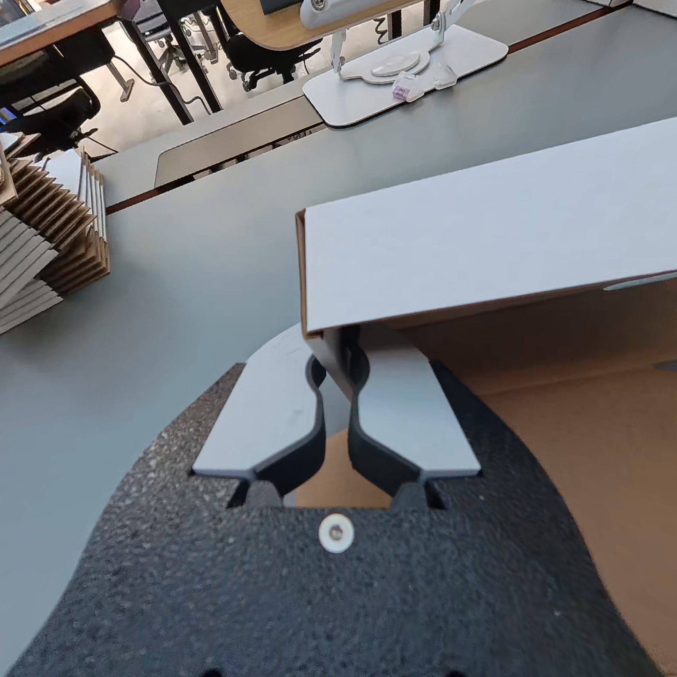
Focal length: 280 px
How far does point column 77, row 446 lie from the point of view of this shot? In centimeters, please. Leave out the unit.
20.0
Point column 599, row 133 closer than point column 673, row 605? Yes or no?
no
camera to point column 638, row 412 distance pls
In centimeters, please. Leave out the unit.
13.7
Tell me the distance from the viewpoint to point column 391, row 88. In centimeters, please. Leave out the unit.
34.3
